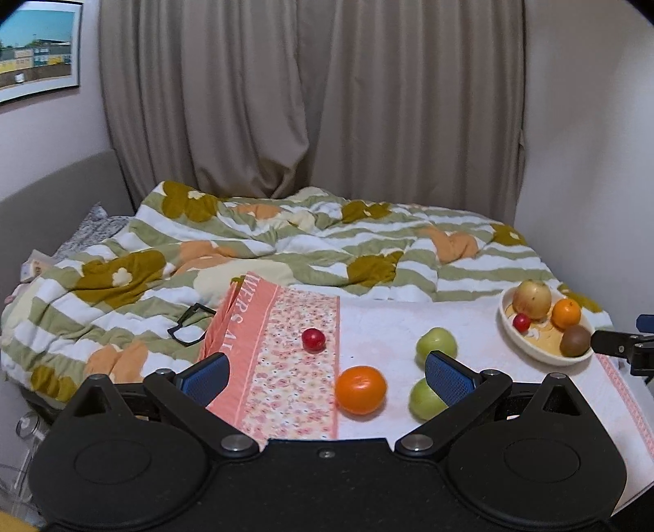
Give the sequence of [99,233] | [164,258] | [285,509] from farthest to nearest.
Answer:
[99,233] → [164,258] → [285,509]

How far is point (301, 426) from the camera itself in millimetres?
315

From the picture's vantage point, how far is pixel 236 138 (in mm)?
1251

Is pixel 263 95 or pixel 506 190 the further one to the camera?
pixel 506 190

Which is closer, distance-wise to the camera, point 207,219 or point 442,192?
point 207,219

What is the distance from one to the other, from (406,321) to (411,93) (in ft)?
4.013

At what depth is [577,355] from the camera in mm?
352

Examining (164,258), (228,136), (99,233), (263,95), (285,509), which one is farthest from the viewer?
(228,136)

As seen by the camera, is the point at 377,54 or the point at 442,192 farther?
the point at 442,192

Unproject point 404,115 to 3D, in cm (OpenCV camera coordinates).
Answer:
(36.4, -80.6, 125.9)

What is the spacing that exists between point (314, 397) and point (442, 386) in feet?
0.836

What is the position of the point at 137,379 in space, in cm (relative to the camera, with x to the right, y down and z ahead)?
(-42.6, 20.9, 56.7)

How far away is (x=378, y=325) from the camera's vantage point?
1.496 feet

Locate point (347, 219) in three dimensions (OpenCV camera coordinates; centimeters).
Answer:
(7.9, -26.9, 122.4)

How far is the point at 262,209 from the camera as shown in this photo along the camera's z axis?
45.96 inches

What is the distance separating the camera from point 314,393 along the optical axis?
1.163ft

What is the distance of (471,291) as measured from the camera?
0.852m

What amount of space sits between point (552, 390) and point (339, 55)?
1.459 m

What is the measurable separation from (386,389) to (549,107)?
140.7 centimetres

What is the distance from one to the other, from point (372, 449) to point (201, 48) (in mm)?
1564

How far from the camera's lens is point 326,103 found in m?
1.222

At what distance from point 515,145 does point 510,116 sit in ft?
0.520

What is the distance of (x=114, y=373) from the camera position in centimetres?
57.3
